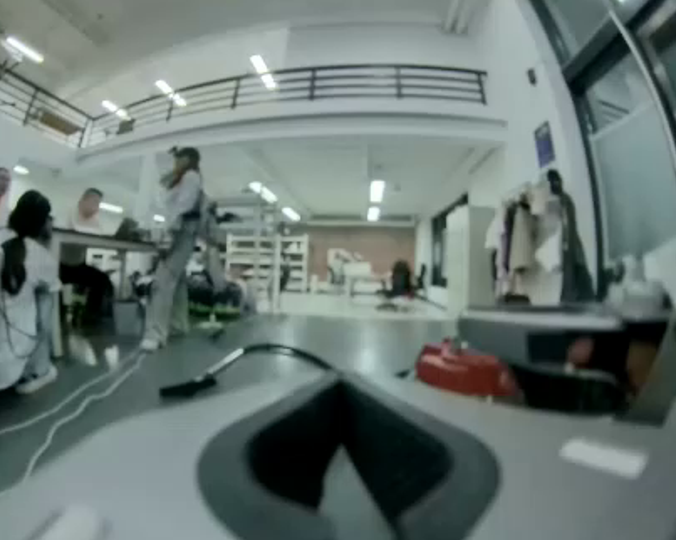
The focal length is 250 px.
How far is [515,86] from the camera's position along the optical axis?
227.5cm

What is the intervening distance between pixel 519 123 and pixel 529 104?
0.962 feet

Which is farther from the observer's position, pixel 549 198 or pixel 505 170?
pixel 505 170

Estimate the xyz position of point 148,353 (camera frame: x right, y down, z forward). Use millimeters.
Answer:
(-1181, 541, 1335)

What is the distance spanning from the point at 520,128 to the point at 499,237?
4.656 feet

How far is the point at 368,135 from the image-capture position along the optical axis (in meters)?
2.862

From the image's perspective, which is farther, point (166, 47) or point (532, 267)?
point (166, 47)

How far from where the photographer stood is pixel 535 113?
80.05 inches

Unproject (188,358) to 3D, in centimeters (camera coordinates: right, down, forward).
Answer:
(-90.0, 54.8, 137.0)

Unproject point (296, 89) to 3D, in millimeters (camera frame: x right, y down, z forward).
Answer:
(-625, -2662, 3158)

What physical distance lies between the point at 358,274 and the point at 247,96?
14.192 feet

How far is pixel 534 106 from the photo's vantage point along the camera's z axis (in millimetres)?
2038

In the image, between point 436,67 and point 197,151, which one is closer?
point 197,151

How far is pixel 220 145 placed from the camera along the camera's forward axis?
3.030 metres

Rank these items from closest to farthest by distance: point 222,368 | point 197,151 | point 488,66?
point 222,368 < point 197,151 < point 488,66

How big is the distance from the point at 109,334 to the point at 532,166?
431.6cm

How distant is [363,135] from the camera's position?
2.859m

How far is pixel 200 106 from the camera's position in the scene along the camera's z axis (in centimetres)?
333.5

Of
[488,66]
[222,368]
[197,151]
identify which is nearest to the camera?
[222,368]

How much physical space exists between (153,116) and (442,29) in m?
5.304

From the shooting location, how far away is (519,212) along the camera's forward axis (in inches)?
87.08

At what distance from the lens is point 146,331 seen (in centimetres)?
145.5

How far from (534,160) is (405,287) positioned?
3.611 metres
